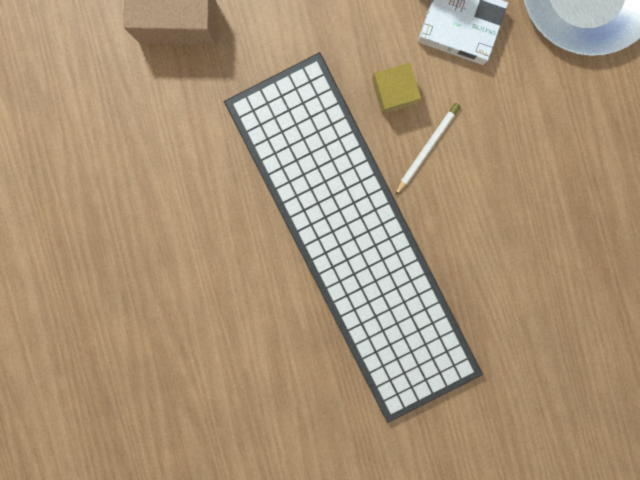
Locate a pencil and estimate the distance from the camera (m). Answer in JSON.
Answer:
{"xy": [428, 146], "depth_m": 0.931}

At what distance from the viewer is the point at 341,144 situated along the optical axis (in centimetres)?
92.5

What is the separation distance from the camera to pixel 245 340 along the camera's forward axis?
943mm

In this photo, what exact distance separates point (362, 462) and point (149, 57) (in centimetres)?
55.6

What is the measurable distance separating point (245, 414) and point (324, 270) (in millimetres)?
202

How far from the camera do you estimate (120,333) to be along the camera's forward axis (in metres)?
0.943

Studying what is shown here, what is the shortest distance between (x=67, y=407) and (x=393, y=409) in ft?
1.300

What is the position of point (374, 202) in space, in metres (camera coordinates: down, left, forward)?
(-0.045, -0.065, 0.923)

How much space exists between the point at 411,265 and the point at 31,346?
0.471 metres

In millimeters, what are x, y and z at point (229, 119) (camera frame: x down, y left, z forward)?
(-146, 110, 938)

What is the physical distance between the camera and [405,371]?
930 millimetres

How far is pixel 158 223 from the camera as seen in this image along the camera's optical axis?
940 mm

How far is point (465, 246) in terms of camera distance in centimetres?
94.1

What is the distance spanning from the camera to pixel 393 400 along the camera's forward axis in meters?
0.928

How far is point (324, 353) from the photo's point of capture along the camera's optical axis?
94.4 centimetres

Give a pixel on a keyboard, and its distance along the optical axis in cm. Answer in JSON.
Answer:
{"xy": [353, 237], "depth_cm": 92.7}
